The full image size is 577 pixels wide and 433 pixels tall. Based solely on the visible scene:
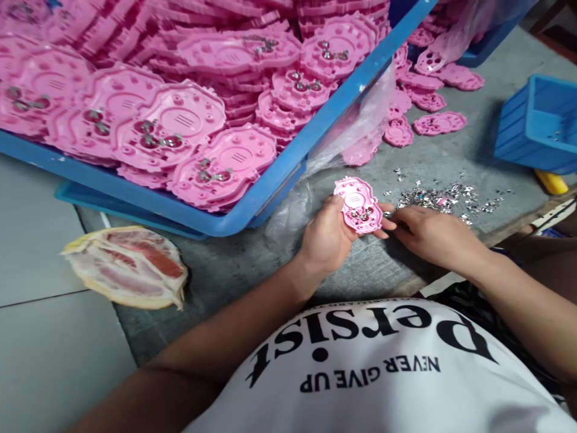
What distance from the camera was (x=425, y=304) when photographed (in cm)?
17.6

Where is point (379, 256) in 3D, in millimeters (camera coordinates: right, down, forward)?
(136, 80, 263)

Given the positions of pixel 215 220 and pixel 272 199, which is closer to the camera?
pixel 215 220

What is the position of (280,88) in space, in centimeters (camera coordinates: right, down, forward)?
(-0.6, -14.8, 17.1)

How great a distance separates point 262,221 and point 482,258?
24.5cm

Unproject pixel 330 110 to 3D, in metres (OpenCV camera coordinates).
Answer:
(0.038, -0.125, 0.166)

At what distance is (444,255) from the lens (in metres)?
0.179

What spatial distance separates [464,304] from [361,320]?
276 millimetres

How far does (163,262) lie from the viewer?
286 mm

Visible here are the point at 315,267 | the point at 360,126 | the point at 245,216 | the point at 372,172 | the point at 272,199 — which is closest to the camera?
the point at 245,216

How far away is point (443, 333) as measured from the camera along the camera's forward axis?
14.0 centimetres

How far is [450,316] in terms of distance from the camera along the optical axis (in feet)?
0.503

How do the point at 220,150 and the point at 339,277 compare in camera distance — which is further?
the point at 339,277

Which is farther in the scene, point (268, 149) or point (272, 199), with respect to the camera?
point (272, 199)

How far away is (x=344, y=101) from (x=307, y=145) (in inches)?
2.63

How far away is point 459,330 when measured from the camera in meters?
0.138

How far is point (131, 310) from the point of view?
320 millimetres

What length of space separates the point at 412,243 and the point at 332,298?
153mm

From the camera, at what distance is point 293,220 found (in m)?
0.267

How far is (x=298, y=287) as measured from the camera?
0.705 ft

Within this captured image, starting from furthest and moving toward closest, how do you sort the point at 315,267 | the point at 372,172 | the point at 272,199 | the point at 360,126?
the point at 372,172, the point at 360,126, the point at 272,199, the point at 315,267

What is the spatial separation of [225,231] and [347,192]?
0.158 metres

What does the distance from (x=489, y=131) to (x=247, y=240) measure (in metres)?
0.492
